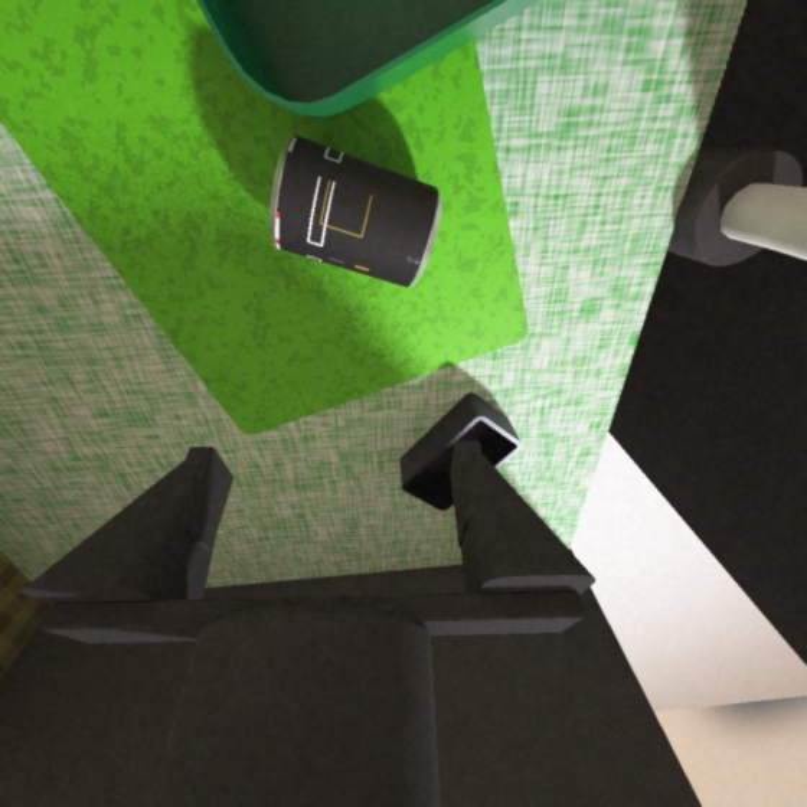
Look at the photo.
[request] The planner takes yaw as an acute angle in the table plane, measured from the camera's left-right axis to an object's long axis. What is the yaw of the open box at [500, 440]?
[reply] 50 deg
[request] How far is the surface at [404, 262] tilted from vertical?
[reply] 68 deg
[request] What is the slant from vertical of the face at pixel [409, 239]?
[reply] 86 deg
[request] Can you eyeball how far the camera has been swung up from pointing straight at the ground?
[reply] 34 deg
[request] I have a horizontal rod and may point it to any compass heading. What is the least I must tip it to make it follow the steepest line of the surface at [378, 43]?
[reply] 0 deg
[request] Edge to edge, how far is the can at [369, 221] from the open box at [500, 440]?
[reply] 15.0 centimeters
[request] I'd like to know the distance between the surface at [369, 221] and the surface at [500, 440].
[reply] 28.3 centimeters
